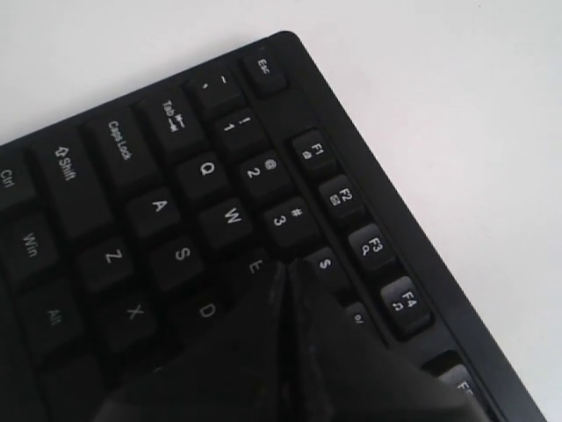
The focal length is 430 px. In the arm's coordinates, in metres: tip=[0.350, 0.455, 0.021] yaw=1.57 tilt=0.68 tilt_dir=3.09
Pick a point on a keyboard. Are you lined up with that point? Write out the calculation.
Keyboard: pixel (157, 211)
Going straight down, the gripper lands at: (282, 317)
Error right in the image: about -0.041 m
Error up in the image: about 0.032 m
Image right, in the arm's axes = (cos(yaw), sin(yaw)) = (cos(1.57), sin(1.57)) = (0.001, 1.000)
Image up, in the arm's axes = (-sin(yaw), cos(yaw)) = (-1.000, 0.001)
Move = error right * image right + error up * image up = -0.041 * (0.001, 1.000) + 0.032 * (-1.000, 0.001) = (-0.032, -0.041) m
Target = tip + move = (0.350, 0.455) + (-0.032, -0.041) = (0.318, 0.414) m
Distance to move = sqrt((-0.032)^2 + (-0.041)^2) = 0.052 m
Lined up (within 0.02 m)? 0.052 >= 0.02, so no
